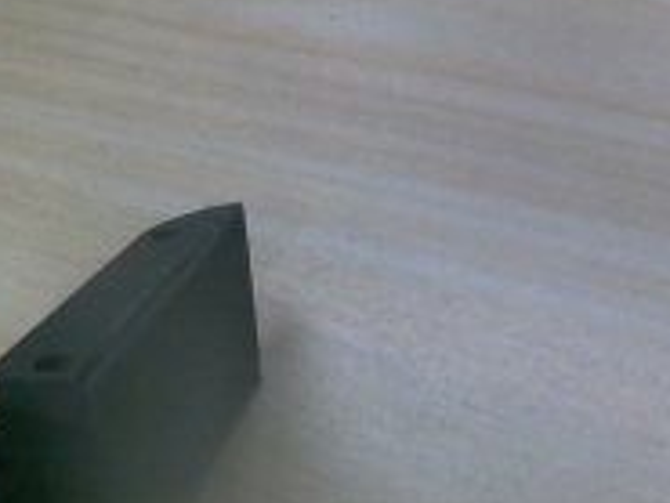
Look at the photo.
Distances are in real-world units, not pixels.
The segment joining the spot at x=302, y=218 and the spot at x=385, y=52 has a length of 0.034 m.
Comparing how far the spot at x=660, y=465 and the spot at x=392, y=204 are from the camera, the nearer is the spot at x=660, y=465.
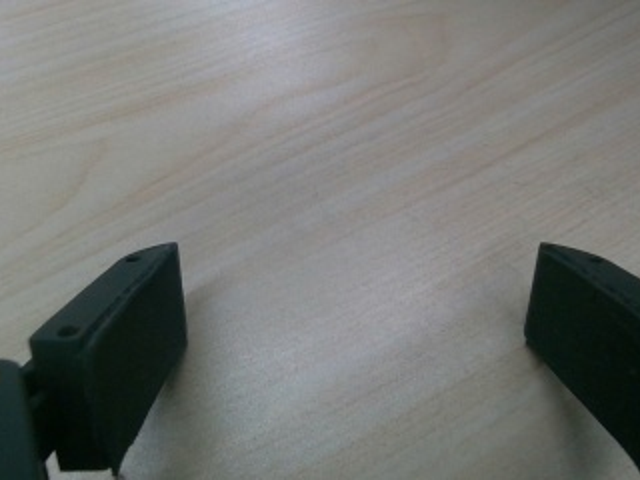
The segment joining the spot at x=533, y=303 and the spot at x=465, y=271 has a length of 0.017 m.
